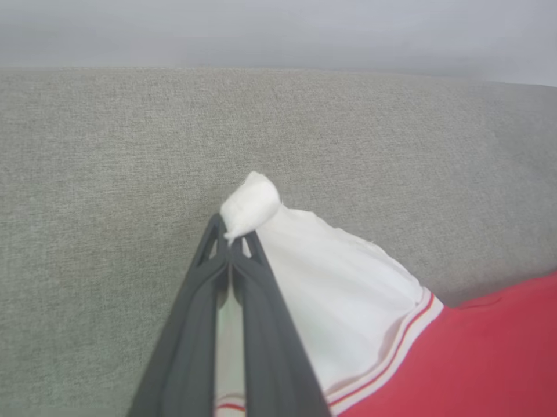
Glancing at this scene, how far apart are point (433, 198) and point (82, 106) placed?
0.970ft

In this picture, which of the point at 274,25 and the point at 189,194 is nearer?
the point at 189,194

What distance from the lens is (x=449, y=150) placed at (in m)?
0.30

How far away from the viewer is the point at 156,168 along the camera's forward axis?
0.19 meters

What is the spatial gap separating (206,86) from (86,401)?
0.23 m

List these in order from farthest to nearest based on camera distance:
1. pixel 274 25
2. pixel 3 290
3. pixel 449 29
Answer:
pixel 449 29
pixel 274 25
pixel 3 290

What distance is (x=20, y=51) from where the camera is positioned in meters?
0.28

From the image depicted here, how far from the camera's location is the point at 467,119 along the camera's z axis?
1.104 ft

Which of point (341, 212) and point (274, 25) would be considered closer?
point (341, 212)

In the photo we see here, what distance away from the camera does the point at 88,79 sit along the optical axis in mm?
196

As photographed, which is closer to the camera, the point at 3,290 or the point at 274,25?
the point at 3,290

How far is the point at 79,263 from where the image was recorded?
152mm

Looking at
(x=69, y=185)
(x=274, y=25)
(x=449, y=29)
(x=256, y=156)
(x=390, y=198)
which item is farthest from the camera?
(x=449, y=29)

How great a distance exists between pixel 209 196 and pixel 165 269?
56mm

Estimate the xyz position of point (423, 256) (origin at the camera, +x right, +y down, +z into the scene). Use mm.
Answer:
(114, 39, 242)

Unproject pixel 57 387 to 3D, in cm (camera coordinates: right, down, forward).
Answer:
(-11.4, 9.4, 13.3)

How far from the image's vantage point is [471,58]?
513 millimetres

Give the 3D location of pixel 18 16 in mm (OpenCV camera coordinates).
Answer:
(-282, -211, 259)

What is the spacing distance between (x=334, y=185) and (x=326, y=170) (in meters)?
0.01

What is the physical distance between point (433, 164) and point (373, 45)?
10.00 inches

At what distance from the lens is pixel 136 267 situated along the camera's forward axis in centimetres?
16.3

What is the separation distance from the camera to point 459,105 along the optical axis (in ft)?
1.13

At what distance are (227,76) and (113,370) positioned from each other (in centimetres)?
23.3
